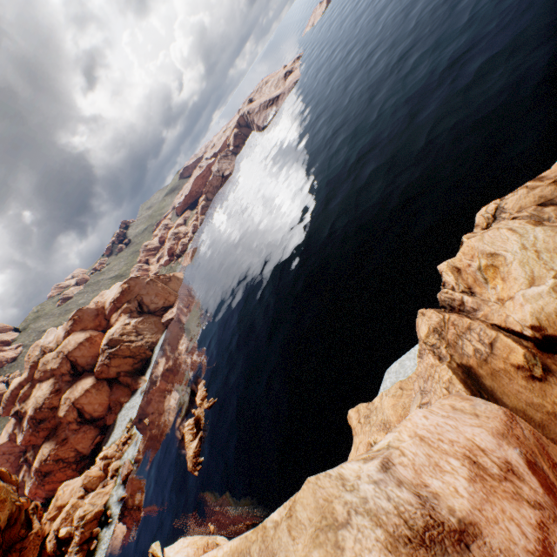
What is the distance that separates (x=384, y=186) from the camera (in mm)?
44875

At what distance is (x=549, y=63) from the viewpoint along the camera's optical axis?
106ft

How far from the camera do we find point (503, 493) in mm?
4113

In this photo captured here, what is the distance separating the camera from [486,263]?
1318cm

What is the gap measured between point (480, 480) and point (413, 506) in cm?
119

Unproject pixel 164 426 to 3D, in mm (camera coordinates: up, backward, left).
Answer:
(-34595, -65312, 26635)

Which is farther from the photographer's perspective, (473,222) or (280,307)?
(280,307)

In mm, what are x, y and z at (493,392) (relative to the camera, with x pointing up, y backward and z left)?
(-4986, -12227, -9418)

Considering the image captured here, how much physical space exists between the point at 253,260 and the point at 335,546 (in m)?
68.3

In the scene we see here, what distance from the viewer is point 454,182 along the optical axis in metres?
34.7

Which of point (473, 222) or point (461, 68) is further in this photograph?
point (461, 68)

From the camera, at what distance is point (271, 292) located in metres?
56.6

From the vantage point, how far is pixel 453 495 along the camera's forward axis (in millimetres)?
3965

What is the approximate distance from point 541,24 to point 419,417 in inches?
2216

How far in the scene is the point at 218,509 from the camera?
1545 inches

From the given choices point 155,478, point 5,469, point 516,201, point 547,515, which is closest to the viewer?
point 547,515

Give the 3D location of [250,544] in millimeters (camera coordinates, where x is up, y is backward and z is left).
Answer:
(-4438, -4648, 472)

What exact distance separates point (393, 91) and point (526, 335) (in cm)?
6274

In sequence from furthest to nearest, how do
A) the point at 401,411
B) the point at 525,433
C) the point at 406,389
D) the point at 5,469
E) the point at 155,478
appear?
1. the point at 155,478
2. the point at 5,469
3. the point at 406,389
4. the point at 401,411
5. the point at 525,433

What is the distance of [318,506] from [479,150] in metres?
42.9

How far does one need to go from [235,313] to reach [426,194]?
45.0 m

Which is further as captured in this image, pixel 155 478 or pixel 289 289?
pixel 155 478

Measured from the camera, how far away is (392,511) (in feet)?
12.7
